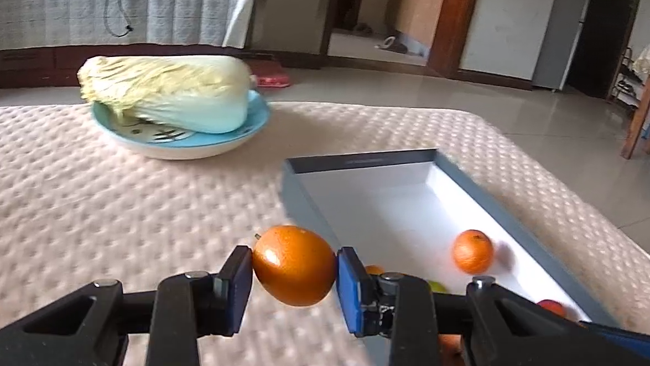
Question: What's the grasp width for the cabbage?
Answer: ~2.8 inches

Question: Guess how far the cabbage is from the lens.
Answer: ~16.3 inches

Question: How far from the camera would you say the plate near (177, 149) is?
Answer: ~14.6 inches

